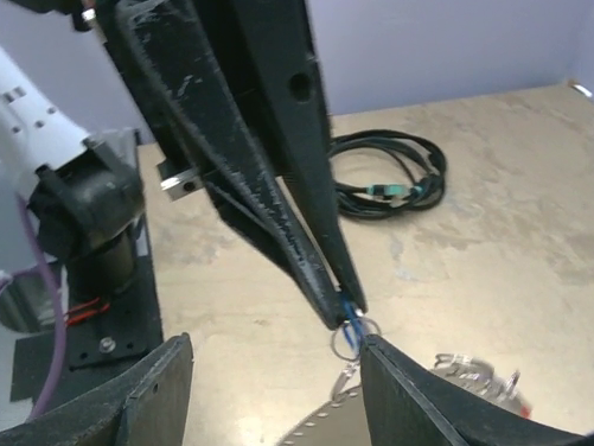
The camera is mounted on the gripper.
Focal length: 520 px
direct distance the surface at (342, 167)–the blue tag at (349, 314) ... 51.5 cm
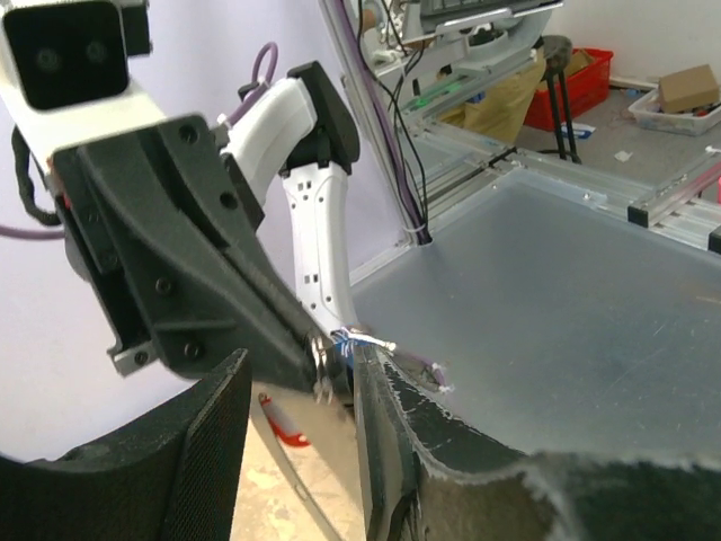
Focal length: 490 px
direct distance the surface at (539, 111)–the surface at (323, 174) ... 212.6 cm
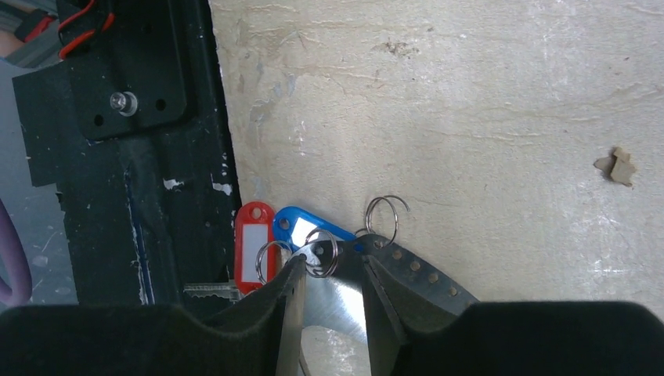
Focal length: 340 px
direct distance the blue tag at (304, 227)–the red tag at (253, 247) ... 3.2 cm
